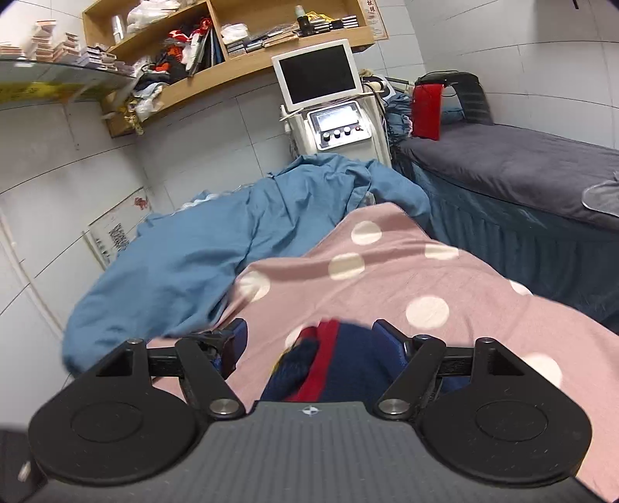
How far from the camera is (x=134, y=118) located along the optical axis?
1151 millimetres

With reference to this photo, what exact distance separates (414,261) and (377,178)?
264 millimetres

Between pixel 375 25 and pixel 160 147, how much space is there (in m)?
1.960

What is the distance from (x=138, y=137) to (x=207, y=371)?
182.5 cm

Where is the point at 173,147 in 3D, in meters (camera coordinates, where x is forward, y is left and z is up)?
(1.477, 0.816, 0.613)

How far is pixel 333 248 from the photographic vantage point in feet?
2.121

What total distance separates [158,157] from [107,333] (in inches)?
52.87

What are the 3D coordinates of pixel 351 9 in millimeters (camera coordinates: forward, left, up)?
(1137, -210, 1313)

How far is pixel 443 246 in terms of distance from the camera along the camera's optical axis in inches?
22.48

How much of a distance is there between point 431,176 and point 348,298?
1.055 m

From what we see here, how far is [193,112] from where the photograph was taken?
140.7 centimetres

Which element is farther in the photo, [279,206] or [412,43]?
[412,43]

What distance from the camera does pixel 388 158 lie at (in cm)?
118.0

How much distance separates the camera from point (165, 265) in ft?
1.771

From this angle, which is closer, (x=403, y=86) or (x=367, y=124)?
(x=367, y=124)

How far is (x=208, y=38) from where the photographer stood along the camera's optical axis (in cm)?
105.4

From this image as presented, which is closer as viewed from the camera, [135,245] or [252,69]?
[135,245]

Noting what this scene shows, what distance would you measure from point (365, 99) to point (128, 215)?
1.286 m

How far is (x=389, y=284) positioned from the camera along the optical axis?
0.517 m

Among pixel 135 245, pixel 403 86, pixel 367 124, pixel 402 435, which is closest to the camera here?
pixel 402 435

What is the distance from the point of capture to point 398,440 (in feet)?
0.152

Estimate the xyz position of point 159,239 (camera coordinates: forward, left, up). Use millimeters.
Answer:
(611, 360, 31)

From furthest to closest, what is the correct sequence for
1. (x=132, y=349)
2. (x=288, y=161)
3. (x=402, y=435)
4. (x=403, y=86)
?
1. (x=403, y=86)
2. (x=288, y=161)
3. (x=132, y=349)
4. (x=402, y=435)
